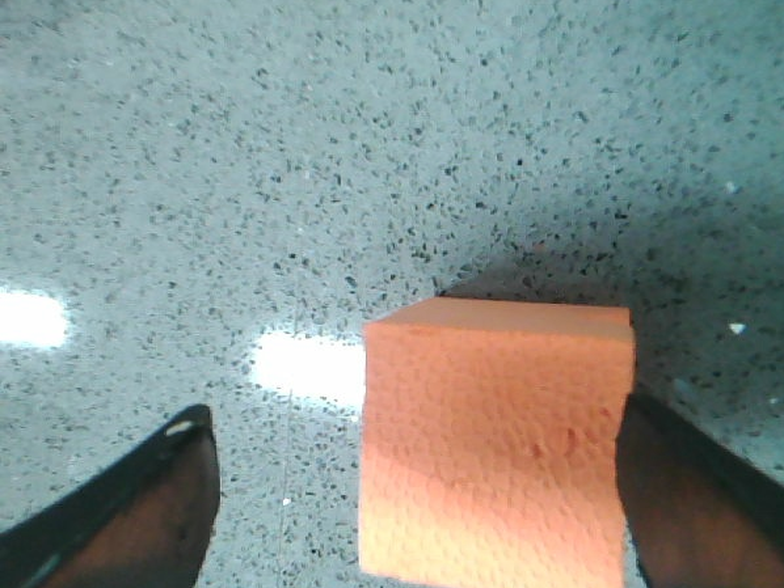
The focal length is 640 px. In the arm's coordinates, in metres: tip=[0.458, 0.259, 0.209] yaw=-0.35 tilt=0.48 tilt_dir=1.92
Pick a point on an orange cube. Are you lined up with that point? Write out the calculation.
Orange cube: at (498, 438)
Spot straight below the gripper: (466, 419)
Gap right in the image ≈ 0.007 m
Gap up in the image ≈ -0.004 m
Image right, in the arm's axes = (cos(yaw), sin(yaw)) = (cos(-0.35), sin(-0.35)) = (0.939, -0.343)
Image up, in the arm's axes = (-sin(yaw), cos(yaw)) = (0.343, 0.939)
Move = gap right * image right + gap up * image up = 0.007 * (0.939, -0.343) + (-0.004) * (0.343, 0.939) = (0.005, -0.006) m
New position = tip + move = (0.458, 0.259) + (0.005, -0.006) = (0.463, 0.253) m
Length of the move = sqrt(0.005^2 + (-0.006)^2) = 0.008 m
Lined up (within 0.02 m)? 0.008 < 0.02, so yes
